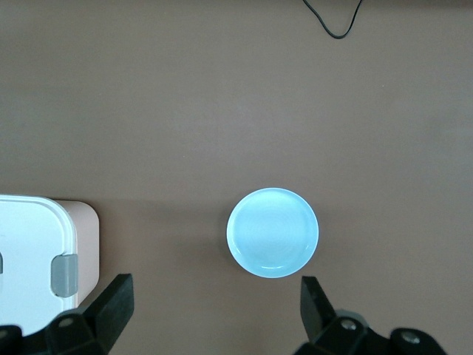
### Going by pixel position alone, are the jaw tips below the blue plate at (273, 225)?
Yes.

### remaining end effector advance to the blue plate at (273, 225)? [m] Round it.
0.42 meters or so.

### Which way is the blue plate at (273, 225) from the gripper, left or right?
From what I can see, right.

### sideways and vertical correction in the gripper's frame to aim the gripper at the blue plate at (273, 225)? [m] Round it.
The gripper should go 0.09 meters right and 0.09 meters down.

